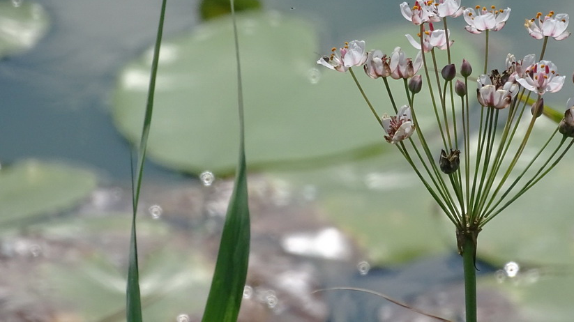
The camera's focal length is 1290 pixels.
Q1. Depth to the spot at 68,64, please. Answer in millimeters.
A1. 972 millimeters.

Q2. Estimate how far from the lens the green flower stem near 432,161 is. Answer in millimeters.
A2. 560 millimeters.

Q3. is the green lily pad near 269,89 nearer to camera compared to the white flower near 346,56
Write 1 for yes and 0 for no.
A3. 0

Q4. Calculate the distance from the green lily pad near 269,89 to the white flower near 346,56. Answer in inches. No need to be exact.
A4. 15 inches.

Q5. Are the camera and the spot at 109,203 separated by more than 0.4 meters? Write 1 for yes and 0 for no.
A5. 1

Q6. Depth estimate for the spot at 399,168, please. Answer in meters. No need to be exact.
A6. 0.88 meters.

